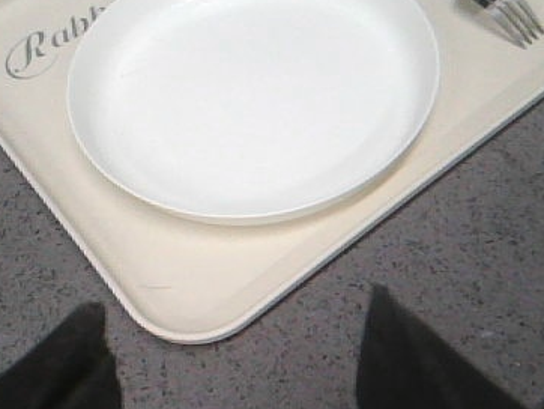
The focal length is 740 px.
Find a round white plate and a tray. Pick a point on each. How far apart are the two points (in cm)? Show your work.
Round white plate: pixel (248, 84), depth ≈ 37.7 cm
Tray: pixel (191, 280), depth ≈ 31.6 cm
Gap in the image plane ≈ 9.6 cm
Depth gap = 37.7 - 31.6 = 6.1 cm
Total distance = √(gap in the image plane² + depth gap²) = √(9.6² + 6.1²) = 11.4 cm
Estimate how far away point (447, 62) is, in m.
0.373
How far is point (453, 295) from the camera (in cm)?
29.8
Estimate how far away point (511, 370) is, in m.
0.278
